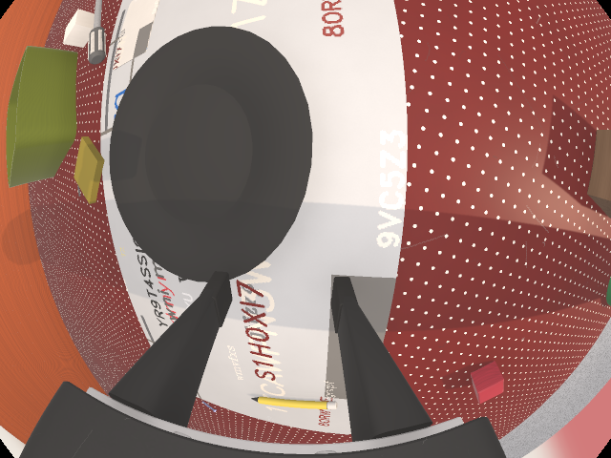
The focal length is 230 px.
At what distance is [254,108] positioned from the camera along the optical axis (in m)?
0.108

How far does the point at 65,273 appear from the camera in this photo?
0.257 meters

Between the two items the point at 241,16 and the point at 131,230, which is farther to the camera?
the point at 131,230

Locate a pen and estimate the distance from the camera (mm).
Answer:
(297, 403), 174 mm

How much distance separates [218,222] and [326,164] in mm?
73

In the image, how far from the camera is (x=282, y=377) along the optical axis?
172 millimetres

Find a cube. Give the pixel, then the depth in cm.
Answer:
(487, 382), 11.4 cm

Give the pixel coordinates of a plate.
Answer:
[211,153]

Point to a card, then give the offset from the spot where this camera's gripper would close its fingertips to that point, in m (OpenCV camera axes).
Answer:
(139, 35), offset (-0.128, -0.200, -0.016)

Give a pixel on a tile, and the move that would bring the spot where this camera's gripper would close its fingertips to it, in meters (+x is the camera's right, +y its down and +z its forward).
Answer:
(89, 169), offset (-0.198, -0.093, 0.024)

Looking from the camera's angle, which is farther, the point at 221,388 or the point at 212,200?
the point at 221,388

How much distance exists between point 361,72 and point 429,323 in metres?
0.158

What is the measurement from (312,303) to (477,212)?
11.5cm

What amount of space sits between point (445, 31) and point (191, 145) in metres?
0.168

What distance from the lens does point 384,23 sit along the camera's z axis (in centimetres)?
8.5

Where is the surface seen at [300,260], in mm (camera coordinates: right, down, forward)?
(-3, 18, 135)

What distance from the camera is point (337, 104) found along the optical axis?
0.106m

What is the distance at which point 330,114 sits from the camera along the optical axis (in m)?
0.108

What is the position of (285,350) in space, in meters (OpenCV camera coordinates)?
(-0.015, 0.094, 0.160)

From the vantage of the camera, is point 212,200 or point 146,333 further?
point 146,333

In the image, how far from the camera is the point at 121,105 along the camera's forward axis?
0.377 ft

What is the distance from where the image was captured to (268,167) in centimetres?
11.2
